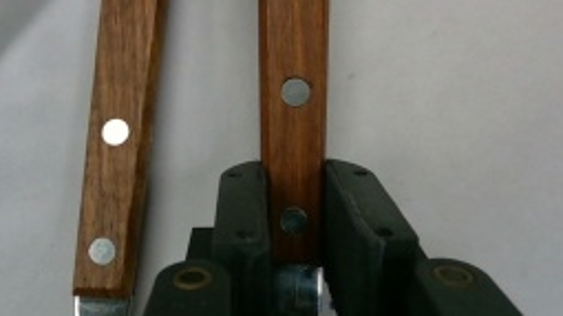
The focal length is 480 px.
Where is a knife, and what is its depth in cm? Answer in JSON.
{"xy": [111, 283], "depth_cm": 10.6}
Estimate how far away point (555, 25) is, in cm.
12.5
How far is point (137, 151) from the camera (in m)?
0.109
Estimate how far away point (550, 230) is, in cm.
12.2
